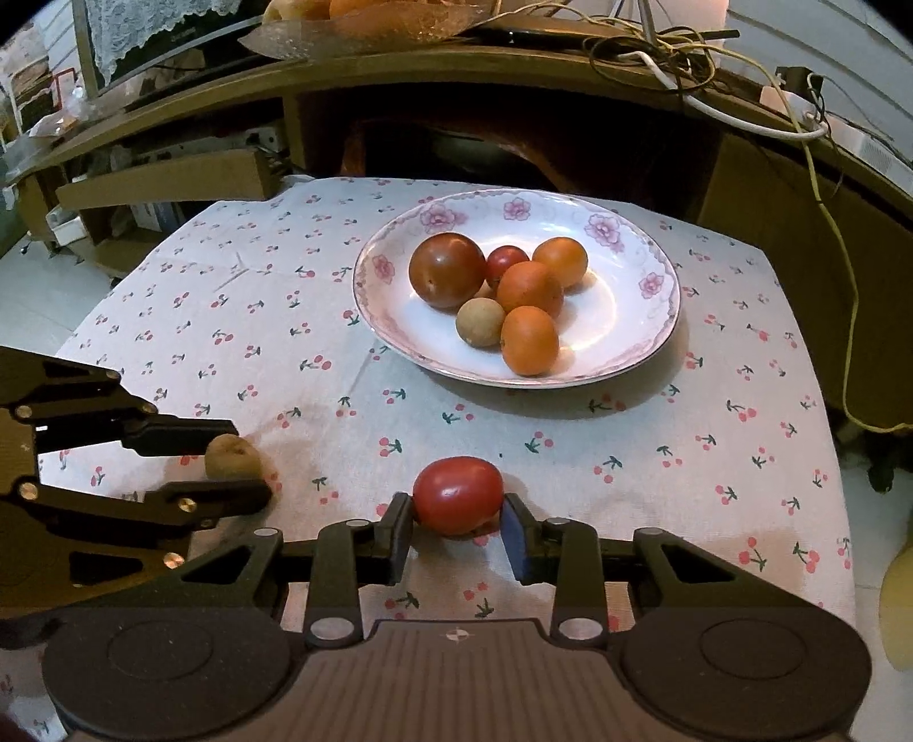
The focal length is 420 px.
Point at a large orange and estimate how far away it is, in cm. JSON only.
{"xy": [528, 331], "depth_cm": 18.4}
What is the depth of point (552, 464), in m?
0.180
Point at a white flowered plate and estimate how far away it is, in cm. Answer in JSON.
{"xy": [619, 315], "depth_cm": 22.4}
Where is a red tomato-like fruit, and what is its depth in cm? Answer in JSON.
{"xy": [457, 493], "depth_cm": 13.1}
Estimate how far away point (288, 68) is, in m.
0.266
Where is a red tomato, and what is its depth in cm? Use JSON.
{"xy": [502, 256], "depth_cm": 22.3}
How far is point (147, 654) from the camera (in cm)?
3.9
